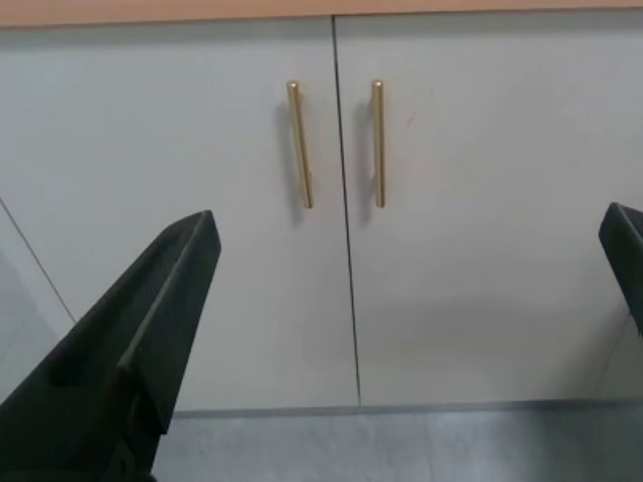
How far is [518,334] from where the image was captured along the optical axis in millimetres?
743

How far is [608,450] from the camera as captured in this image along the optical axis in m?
0.880

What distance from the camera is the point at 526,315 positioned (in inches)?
28.18

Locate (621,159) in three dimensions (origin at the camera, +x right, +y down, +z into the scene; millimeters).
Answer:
(330, -90, 543)

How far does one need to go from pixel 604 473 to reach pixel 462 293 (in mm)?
480

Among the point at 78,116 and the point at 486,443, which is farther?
the point at 486,443

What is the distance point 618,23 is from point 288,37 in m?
0.301

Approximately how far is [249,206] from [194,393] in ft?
1.338

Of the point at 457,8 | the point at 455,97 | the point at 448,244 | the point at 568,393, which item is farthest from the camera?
the point at 568,393

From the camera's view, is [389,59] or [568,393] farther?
[568,393]

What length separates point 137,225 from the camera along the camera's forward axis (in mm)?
635

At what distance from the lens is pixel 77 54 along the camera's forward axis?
50.4 cm

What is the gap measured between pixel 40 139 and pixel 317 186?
289 mm

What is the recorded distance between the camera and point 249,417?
995mm

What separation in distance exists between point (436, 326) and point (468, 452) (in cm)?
32.4

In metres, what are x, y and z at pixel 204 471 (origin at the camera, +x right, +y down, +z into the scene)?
(-0.204, 0.404, 0.925)

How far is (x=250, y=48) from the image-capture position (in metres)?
0.487

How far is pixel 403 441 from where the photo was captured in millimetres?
937

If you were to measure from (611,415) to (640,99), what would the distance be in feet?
2.246

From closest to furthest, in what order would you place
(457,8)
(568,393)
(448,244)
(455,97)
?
(457,8), (455,97), (448,244), (568,393)

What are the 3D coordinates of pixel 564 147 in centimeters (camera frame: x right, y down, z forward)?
(26.0, -10.2, 53.6)

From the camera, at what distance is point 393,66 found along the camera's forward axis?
489 mm

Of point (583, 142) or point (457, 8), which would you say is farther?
point (583, 142)
